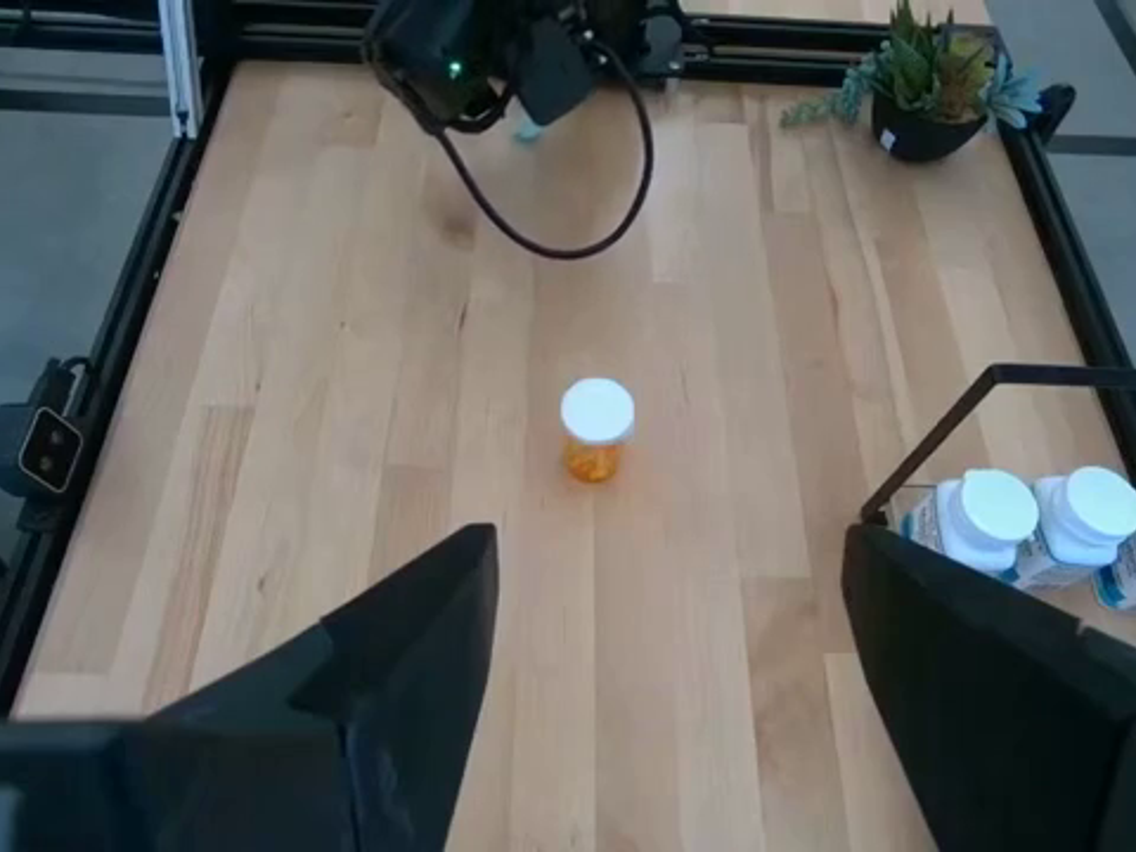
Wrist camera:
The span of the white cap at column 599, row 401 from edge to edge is 0.044 m.
